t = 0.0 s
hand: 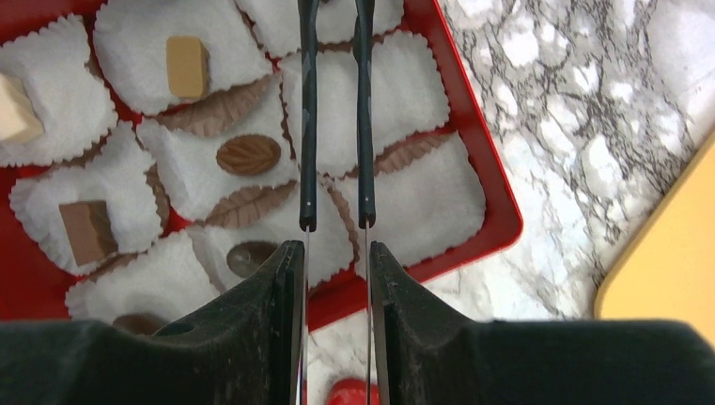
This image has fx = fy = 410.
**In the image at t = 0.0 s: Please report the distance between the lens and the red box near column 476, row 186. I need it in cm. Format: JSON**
{"answer_cm": 23.5}

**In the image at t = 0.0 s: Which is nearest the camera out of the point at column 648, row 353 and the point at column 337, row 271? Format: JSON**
{"answer": "point at column 648, row 353"}

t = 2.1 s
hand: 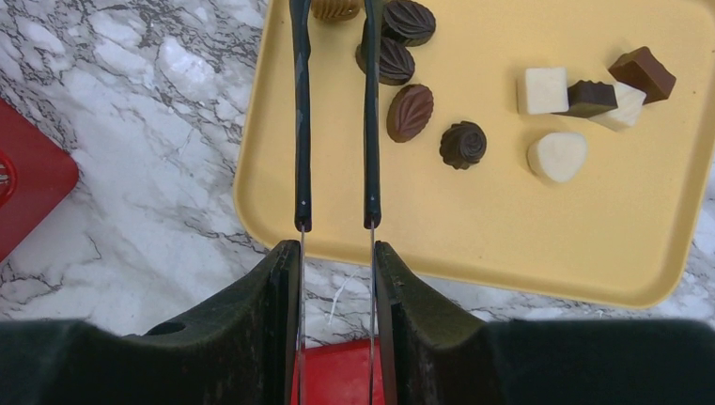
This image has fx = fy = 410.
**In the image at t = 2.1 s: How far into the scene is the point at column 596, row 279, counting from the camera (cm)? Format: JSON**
{"answer_cm": 28.5}

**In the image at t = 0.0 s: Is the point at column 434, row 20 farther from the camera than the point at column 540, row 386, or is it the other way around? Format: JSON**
{"answer": "point at column 434, row 20"}

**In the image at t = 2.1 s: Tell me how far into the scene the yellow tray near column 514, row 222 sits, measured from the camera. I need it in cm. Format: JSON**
{"answer_cm": 27.0}

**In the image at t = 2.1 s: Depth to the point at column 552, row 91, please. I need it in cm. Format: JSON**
{"answer_cm": 24.7}

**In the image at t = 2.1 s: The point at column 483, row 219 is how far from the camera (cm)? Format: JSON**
{"answer_cm": 26.6}

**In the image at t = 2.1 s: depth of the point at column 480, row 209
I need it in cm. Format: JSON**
{"answer_cm": 26.5}

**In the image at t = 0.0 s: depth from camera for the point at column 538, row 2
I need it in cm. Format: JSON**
{"answer_cm": 24.0}

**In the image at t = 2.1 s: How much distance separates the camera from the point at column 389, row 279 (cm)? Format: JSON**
{"answer_cm": 10.2}

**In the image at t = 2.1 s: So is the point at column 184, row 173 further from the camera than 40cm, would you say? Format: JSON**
{"answer": false}

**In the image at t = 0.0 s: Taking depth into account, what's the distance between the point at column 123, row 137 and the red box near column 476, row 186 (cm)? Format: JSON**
{"answer_cm": 20.1}

